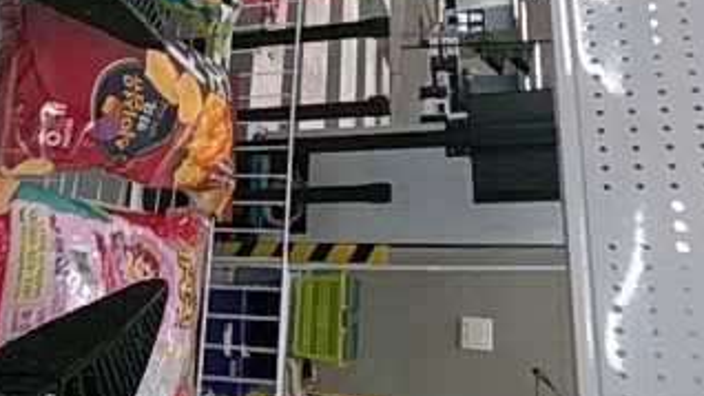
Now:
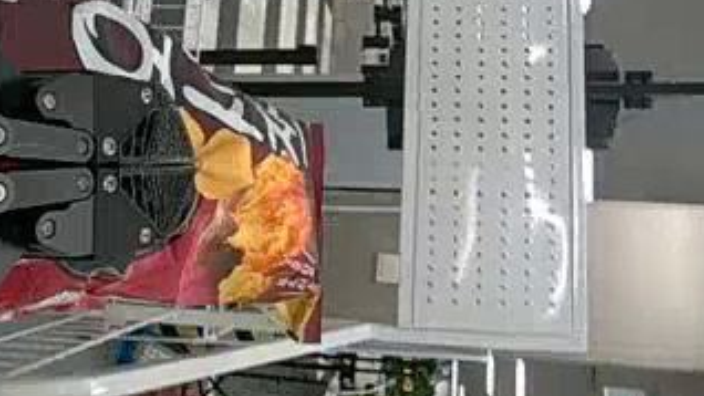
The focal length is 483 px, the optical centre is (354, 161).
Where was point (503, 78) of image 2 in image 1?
[697, 109]
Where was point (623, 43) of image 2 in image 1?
out of view
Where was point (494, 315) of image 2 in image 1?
out of view
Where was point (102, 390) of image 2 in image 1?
out of view
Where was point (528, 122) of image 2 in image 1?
out of view
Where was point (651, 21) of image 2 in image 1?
out of view
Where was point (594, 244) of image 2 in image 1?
out of view
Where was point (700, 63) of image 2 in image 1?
out of view
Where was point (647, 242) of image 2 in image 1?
out of view
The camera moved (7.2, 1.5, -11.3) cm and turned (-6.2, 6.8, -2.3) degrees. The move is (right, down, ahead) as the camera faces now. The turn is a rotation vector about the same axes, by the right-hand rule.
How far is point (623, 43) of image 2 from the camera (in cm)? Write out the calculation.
Same point in image 1: out of view, so can't triangulate
Depth by eye ~ 332.3 cm
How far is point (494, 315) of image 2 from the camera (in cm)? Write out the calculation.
Same point in image 1: out of view, so can't triangulate
Depth by eye ~ 49.1 cm
